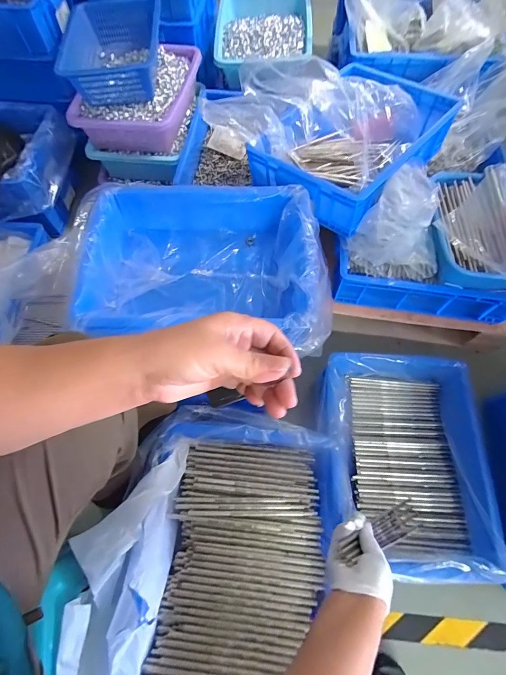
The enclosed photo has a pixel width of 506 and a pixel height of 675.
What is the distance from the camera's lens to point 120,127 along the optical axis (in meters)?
0.812

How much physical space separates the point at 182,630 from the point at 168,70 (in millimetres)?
1187

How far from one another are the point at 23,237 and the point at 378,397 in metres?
1.048

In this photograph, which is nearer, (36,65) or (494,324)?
(494,324)

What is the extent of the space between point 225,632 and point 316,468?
267 millimetres

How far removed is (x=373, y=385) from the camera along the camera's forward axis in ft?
2.586

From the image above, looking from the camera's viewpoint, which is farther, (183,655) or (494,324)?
(494,324)

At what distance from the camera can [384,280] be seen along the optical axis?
2.276ft

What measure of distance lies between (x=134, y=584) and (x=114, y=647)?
0.218 feet

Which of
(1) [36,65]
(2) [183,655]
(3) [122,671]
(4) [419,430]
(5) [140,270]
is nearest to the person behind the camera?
(3) [122,671]

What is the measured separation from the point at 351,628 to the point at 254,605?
197 mm

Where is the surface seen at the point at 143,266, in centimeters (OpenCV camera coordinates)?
(-23.2, -15.0, 68.5)

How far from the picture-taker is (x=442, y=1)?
0.821 m

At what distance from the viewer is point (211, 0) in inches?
40.09

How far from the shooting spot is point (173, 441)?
56.3 centimetres

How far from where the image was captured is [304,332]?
0.528 metres

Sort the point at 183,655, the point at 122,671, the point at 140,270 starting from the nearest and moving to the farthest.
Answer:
1. the point at 122,671
2. the point at 183,655
3. the point at 140,270

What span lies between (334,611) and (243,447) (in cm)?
26.4

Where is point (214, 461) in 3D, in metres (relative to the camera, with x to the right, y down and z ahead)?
(-0.069, 0.221, 0.578)

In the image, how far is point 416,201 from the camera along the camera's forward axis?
1.997 feet

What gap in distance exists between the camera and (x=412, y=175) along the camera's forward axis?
630mm

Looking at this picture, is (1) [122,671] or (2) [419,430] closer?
(1) [122,671]

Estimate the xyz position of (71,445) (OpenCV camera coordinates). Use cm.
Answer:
(-20.3, 12.1, 36.2)
